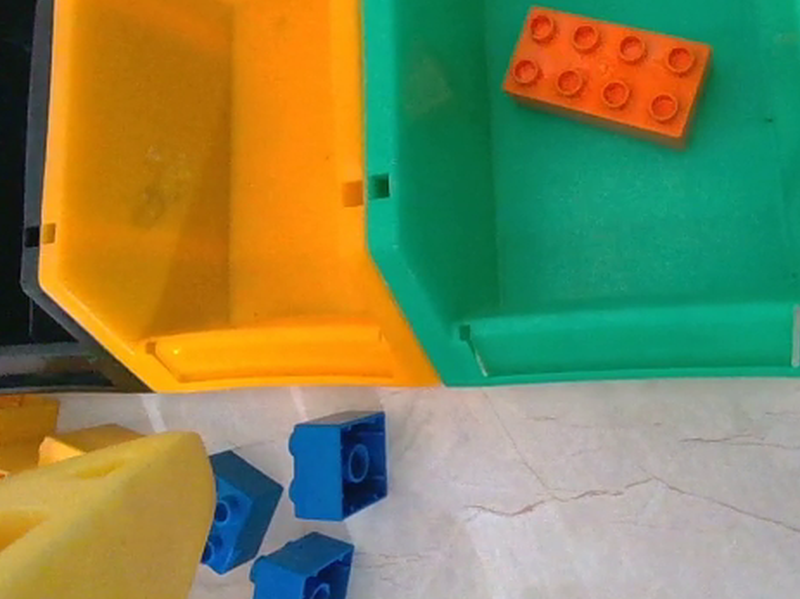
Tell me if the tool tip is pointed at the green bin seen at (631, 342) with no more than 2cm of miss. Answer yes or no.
no

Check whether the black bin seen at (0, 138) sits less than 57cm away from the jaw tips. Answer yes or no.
yes

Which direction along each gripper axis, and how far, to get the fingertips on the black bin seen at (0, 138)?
left by 24.2cm / down by 3.9cm / forward by 23.4cm

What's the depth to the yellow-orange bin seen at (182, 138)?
~26.9cm

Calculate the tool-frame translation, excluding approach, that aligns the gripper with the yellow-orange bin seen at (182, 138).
left by 13.0cm / down by 2.1cm

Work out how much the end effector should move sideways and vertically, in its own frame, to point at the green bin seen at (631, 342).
right by 3.5cm / down by 4.5cm

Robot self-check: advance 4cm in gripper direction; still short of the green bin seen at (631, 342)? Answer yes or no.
yes

